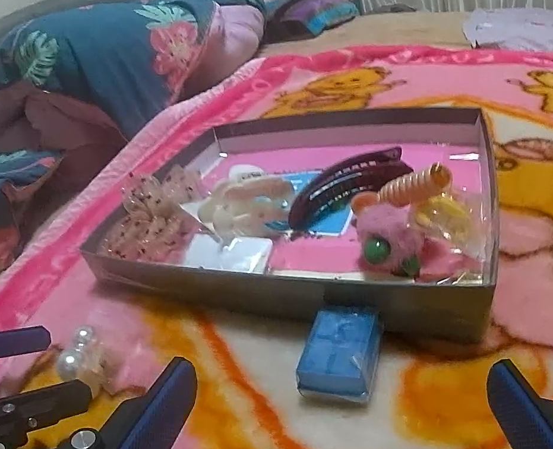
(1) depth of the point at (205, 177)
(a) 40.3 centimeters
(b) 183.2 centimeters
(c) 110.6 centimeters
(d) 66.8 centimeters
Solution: a
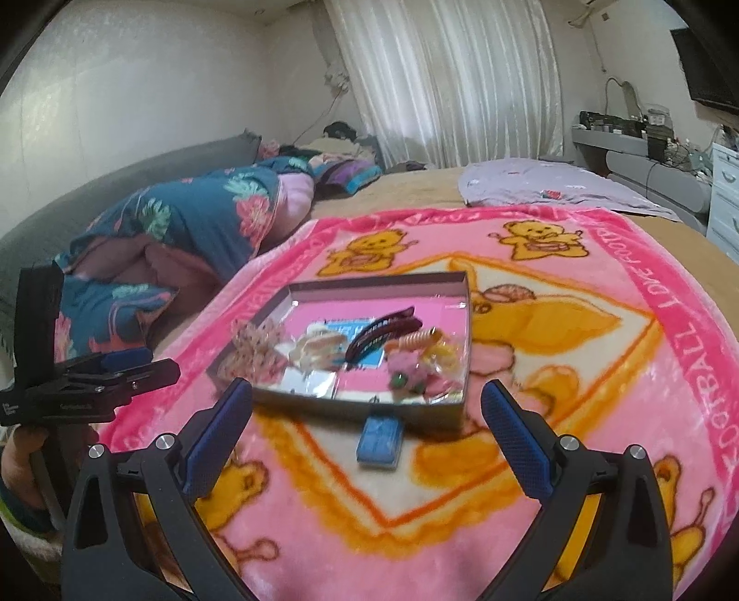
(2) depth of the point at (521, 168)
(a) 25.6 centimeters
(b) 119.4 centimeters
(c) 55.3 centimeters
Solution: b
